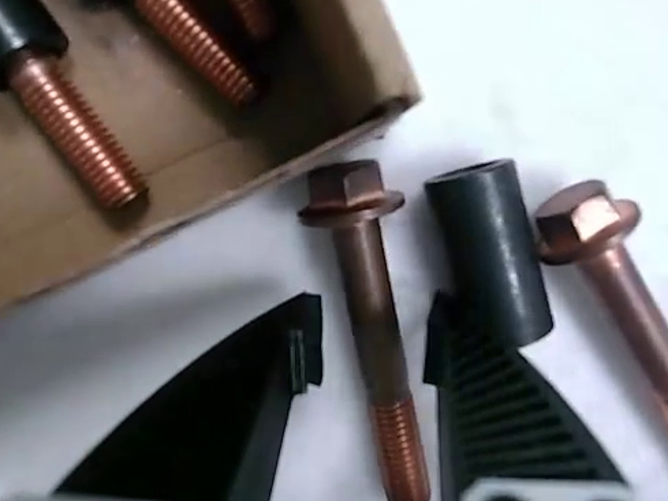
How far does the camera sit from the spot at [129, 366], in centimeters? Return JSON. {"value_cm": 13.8}
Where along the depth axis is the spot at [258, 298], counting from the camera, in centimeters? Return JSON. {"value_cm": 13.4}
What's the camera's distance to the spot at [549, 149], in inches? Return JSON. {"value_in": 5.0}
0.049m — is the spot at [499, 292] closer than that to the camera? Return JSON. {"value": false}
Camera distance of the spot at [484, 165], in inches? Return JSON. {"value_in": 4.8}
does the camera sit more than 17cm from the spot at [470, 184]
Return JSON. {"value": false}
